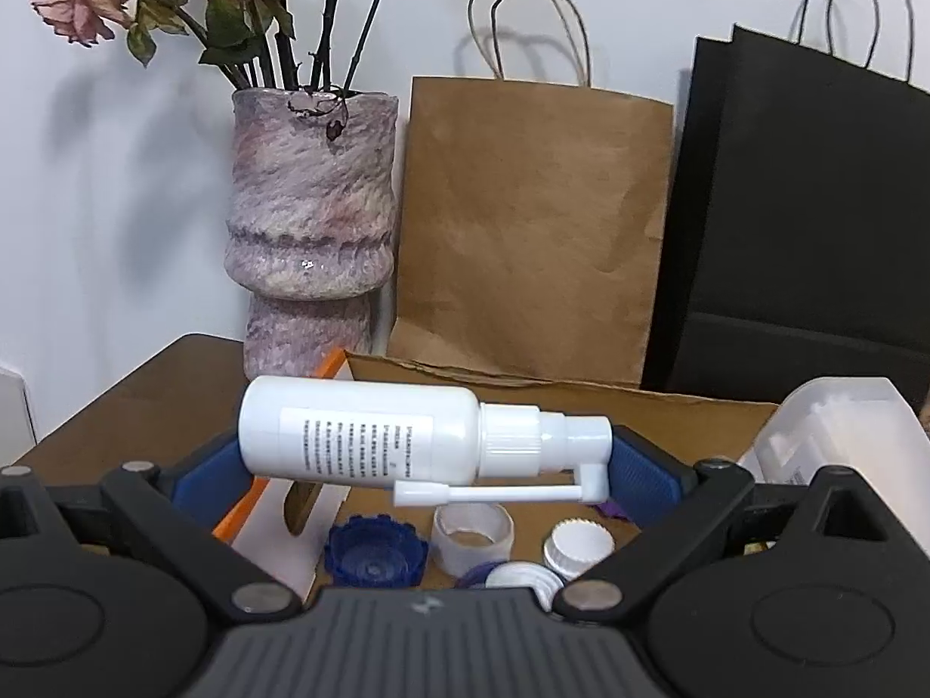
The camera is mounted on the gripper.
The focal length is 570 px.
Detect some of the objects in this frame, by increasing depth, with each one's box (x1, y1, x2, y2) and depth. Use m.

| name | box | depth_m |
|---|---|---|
| blue plastic cap | [324, 514, 428, 588] | 0.273 |
| white plastic cap | [543, 519, 615, 581] | 0.288 |
| clear tape roll | [430, 503, 514, 579] | 0.302 |
| stone flower vase | [225, 88, 397, 378] | 0.375 |

